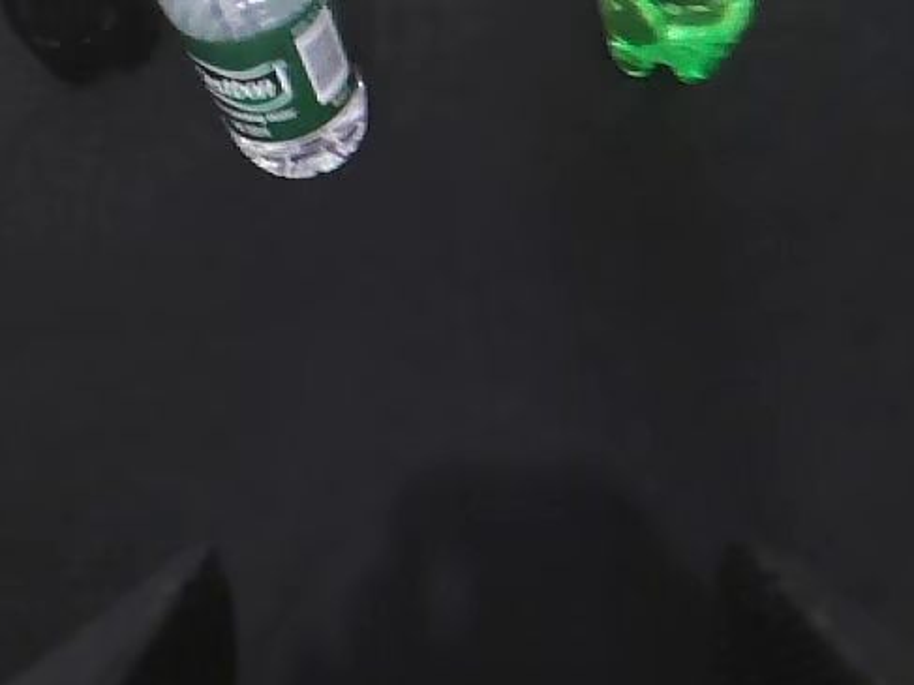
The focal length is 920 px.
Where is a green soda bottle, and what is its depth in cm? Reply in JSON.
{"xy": [687, 36], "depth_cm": 32.2}
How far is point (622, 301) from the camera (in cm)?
30.2
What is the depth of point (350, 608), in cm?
27.3
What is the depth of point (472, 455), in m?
0.288
